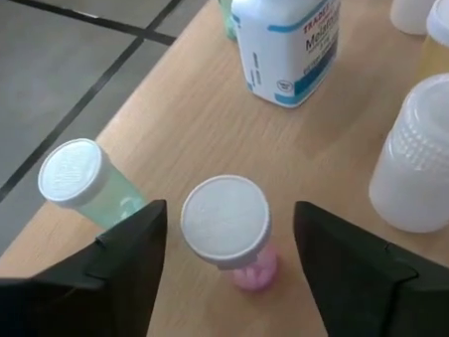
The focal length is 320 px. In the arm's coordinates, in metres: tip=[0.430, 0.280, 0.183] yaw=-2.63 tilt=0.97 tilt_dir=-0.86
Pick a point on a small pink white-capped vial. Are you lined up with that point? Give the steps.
Small pink white-capped vial: pixel (226, 224)
Going straight down, the gripper lands at: (237, 216)
Error right in the picture ≈ 0.000 m
Error up in the picture ≈ -0.009 m
Picture right, in the arm's axes = (cos(yaw), sin(yaw)) = (cos(-2.63), sin(-2.63)) = (-0.872, -0.490)
Picture up, in the arm's axes = (-sin(yaw), cos(yaw)) = (0.490, -0.872)
Move = error right * picture right + error up * picture up = 0.000 * (-0.872, -0.490) + (-0.009) * (0.490, -0.872) = (-0.004, 0.008) m
Target = tip + move = (0.430, 0.280) + (-0.004, 0.008) = (0.426, 0.288) m
Distance to move = sqrt((-0.004)^2 + 0.008^2) = 0.009 m
Lined up (within 0.02 m)? 0.009 < 0.02, so yes
